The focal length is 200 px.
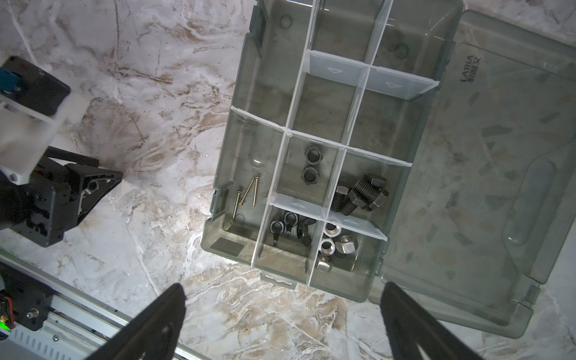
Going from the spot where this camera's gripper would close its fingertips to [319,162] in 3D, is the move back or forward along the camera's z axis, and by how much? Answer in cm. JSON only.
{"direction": "forward", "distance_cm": 15.3}

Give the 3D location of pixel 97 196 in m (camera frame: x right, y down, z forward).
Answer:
(-0.229, 0.020, 0.249)

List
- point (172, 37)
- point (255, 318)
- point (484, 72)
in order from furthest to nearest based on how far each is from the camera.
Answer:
point (255, 318)
point (172, 37)
point (484, 72)

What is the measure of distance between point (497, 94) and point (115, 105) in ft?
1.578

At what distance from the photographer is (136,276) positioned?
303 millimetres

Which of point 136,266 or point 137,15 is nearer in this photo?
point 137,15

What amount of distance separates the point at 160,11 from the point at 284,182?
26.1 cm

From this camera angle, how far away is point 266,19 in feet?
0.756

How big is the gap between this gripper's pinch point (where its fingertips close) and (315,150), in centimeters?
18.7

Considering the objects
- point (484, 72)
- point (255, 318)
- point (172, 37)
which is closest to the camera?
point (484, 72)

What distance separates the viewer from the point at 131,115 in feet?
0.914

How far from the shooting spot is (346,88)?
0.247 metres

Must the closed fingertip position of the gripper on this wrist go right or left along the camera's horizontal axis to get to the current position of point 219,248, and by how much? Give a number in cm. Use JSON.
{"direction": "left", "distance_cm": 7.7}

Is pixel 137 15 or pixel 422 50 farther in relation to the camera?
pixel 137 15

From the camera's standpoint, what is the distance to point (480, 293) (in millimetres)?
255

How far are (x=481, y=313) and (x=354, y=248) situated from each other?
18.9cm

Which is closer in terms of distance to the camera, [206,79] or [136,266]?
[206,79]

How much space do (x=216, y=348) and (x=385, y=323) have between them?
12.23 inches

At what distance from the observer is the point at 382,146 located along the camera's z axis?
0.249 m

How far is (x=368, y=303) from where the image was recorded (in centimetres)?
27.2

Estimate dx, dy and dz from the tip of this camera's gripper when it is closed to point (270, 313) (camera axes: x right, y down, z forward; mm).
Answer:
(-18, 129, 193)

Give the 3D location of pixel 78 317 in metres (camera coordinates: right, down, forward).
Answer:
(-0.328, 0.205, 0.321)

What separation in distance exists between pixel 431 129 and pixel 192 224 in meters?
0.330

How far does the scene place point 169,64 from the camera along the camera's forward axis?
0.873ft

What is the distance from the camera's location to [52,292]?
1.054 ft

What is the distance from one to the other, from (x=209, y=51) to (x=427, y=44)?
26.2cm

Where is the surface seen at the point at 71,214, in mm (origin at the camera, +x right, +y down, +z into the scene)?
(-218, 34, 207)
